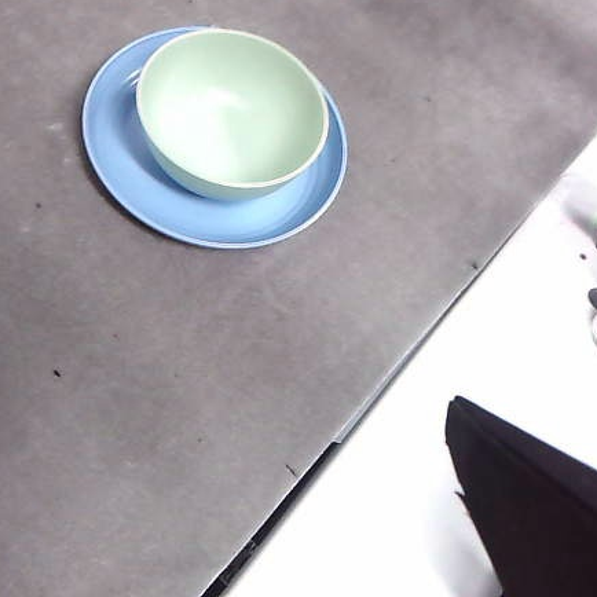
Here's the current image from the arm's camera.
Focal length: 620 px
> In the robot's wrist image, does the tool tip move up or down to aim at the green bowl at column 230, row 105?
Up
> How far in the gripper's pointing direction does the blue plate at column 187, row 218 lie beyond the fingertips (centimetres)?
32 centimeters
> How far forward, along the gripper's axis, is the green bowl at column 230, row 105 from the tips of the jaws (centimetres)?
40 centimeters
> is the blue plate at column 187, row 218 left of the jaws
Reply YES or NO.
YES
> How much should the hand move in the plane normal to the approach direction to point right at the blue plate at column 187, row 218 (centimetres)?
Left: 2 centimeters and down: 5 centimeters
